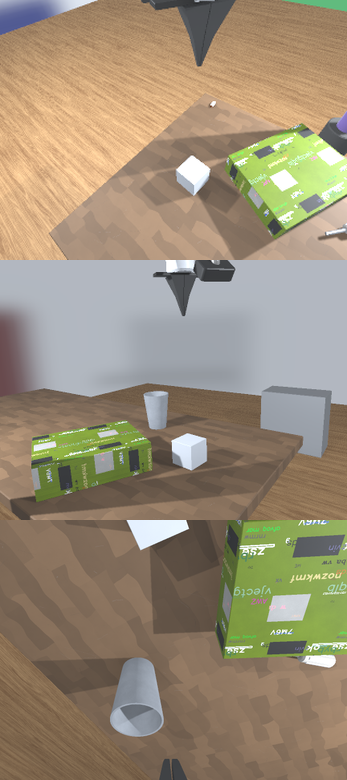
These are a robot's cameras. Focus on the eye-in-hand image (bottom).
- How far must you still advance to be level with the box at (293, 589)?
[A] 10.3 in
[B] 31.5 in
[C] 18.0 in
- A
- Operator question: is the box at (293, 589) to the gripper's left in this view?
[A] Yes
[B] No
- B
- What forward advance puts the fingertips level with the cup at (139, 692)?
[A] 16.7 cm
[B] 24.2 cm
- B
